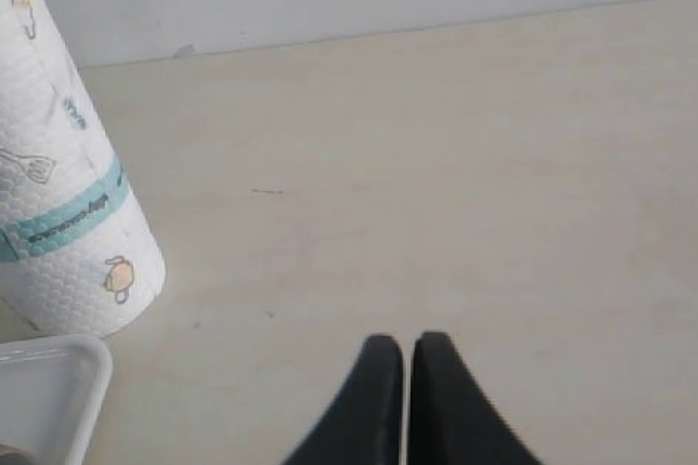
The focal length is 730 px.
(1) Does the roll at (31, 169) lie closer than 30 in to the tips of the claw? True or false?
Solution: true
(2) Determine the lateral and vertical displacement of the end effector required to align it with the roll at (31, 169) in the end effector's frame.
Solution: 6.7 in left; 1.4 in down
